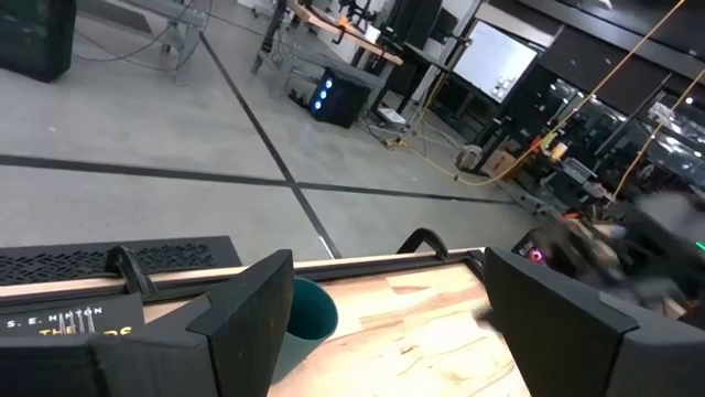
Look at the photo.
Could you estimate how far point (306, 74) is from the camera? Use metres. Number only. 3.429
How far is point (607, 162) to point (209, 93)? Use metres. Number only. 4.464
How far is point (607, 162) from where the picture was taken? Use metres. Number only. 4.271
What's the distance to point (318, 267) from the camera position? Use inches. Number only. 22.8
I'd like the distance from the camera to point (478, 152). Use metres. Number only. 4.805
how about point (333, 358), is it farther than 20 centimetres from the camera Yep
